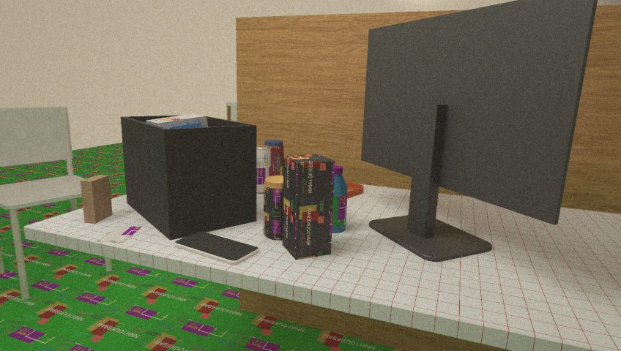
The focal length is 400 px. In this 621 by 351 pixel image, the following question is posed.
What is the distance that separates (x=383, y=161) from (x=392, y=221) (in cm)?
15.0

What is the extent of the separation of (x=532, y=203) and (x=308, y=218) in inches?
14.18

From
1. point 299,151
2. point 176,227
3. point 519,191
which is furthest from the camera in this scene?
point 299,151

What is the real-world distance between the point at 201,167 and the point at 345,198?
0.305m

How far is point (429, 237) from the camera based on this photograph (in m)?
0.814

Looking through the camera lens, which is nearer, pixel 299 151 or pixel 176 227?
pixel 176 227

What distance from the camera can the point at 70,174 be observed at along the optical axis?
2.249m

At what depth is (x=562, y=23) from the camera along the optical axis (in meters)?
0.555

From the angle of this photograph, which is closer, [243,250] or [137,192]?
[243,250]

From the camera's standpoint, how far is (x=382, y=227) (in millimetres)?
869

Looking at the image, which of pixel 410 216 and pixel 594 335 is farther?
pixel 410 216

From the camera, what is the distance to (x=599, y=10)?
1.131 metres

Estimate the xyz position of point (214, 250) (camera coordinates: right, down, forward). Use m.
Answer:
(-0.175, 0.137, 0.726)

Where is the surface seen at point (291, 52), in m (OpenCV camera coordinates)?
(-0.072, -0.460, 1.478)

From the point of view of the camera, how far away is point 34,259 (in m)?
2.229

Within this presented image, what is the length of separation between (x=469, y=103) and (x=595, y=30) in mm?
745

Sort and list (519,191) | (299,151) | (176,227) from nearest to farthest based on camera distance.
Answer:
(519,191), (176,227), (299,151)

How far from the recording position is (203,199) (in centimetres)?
81.5

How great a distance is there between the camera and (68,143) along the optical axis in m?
2.213

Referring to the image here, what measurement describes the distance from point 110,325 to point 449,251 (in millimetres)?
1503

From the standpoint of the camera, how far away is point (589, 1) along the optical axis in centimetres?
52.1

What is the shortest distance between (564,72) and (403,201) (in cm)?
59.7

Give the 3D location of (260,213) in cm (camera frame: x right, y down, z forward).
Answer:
(-12.2, 9.2, 96.8)
